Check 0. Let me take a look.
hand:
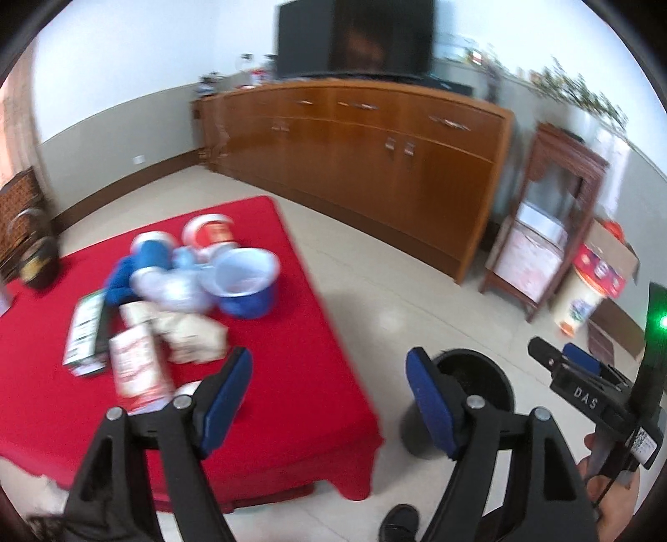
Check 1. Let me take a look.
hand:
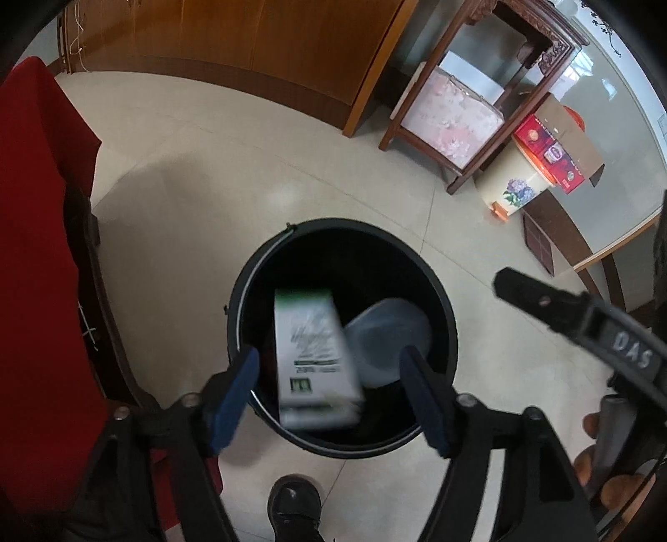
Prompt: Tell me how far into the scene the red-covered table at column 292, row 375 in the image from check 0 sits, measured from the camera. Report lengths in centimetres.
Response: 24.3

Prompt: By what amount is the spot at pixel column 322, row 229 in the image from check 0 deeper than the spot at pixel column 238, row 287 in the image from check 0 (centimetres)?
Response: 102.3

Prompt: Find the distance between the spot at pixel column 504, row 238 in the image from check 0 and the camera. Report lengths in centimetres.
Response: 81.1

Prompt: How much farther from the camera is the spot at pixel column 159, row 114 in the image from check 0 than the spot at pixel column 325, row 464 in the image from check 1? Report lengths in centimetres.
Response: 137.1

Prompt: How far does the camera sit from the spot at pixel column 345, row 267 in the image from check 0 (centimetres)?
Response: 110.3

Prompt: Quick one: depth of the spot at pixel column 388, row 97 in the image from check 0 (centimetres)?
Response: 80.2

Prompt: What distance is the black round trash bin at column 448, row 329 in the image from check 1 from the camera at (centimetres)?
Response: 26.6

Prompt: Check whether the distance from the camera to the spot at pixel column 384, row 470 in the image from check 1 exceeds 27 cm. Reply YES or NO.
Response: YES

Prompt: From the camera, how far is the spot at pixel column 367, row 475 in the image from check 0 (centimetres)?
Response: 30.6

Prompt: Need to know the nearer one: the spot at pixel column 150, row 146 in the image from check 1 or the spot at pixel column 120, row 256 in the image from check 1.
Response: spot at pixel column 120, row 256 in the image from check 1

